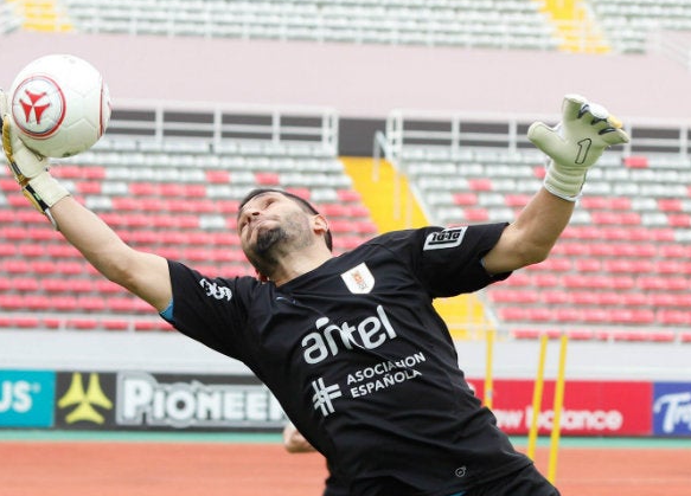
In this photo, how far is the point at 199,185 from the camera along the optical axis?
39.2 meters

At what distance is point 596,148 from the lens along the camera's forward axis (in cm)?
635

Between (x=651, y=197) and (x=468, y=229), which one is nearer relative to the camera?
(x=468, y=229)

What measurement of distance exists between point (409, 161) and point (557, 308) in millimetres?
5921

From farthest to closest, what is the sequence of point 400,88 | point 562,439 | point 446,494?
point 400,88
point 562,439
point 446,494

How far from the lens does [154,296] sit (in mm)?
6879

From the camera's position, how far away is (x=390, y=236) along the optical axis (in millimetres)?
7005

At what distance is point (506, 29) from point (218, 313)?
43397 millimetres

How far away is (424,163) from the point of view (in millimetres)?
41581

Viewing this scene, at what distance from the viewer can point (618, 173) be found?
138 feet

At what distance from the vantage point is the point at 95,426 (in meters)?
28.8

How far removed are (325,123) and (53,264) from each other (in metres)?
7.34

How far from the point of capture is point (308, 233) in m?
7.07

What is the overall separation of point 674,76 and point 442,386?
141 ft

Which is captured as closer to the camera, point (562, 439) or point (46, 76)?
point (46, 76)

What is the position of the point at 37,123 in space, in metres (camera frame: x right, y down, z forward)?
(-0.94, -0.38, 7.13)

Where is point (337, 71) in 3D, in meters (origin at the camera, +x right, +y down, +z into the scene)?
(-0.17, -3.54, 46.74)

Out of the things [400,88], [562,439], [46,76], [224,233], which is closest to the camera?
[46,76]

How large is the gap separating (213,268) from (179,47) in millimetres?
11625

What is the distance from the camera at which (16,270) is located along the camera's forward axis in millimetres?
35006

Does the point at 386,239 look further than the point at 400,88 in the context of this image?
No

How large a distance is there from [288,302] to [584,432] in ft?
78.8

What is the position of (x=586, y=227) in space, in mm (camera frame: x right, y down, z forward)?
(4101, -343, 39742)
